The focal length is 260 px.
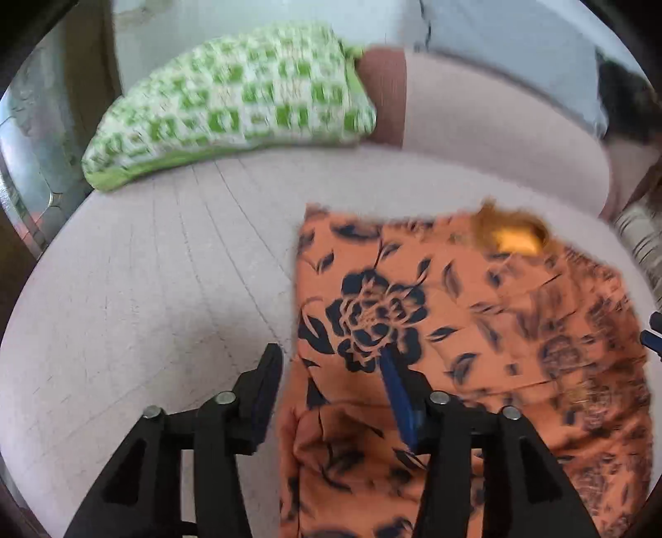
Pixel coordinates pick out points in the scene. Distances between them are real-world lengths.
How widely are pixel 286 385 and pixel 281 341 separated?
33 mm

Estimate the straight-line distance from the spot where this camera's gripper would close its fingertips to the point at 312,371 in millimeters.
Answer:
26

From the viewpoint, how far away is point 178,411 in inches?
4.97

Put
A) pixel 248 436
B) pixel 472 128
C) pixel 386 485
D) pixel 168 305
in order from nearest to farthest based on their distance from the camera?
1. pixel 248 436
2. pixel 386 485
3. pixel 168 305
4. pixel 472 128

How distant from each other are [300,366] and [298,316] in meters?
0.04

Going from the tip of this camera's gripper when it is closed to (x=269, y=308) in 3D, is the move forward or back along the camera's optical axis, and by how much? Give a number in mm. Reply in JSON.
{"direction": "forward", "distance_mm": 52}

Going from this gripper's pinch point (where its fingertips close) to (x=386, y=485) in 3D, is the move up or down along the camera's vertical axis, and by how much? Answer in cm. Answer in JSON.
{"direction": "down", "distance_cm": 6.9}

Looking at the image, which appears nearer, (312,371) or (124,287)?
(312,371)

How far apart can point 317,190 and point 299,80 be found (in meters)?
0.20

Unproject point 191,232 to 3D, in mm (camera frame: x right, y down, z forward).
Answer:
(-149, -54, 242)

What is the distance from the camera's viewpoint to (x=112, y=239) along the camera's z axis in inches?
9.66

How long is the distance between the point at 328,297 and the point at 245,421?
114 millimetres

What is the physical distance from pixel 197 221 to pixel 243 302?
139mm

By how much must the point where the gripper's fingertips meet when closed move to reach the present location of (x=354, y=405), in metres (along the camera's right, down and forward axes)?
(0.014, 0.035, 0.001)

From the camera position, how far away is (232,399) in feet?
0.24

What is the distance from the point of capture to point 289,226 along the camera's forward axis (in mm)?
246

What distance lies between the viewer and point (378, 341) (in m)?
0.15

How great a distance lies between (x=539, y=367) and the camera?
0.434 ft

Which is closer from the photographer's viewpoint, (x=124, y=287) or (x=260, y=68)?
(x=124, y=287)

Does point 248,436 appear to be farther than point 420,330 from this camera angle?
No

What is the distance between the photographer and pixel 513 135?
34.6 centimetres

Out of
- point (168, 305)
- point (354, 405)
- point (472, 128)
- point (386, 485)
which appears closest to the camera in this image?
point (386, 485)

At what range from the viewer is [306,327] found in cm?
16.2

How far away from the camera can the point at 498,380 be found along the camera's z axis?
13.0 cm

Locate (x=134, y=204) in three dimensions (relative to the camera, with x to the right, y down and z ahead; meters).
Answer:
(-0.311, -0.124, 0.303)

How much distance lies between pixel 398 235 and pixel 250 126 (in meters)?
0.29

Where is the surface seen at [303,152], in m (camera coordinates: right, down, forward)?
(-0.045, -0.217, 0.387)
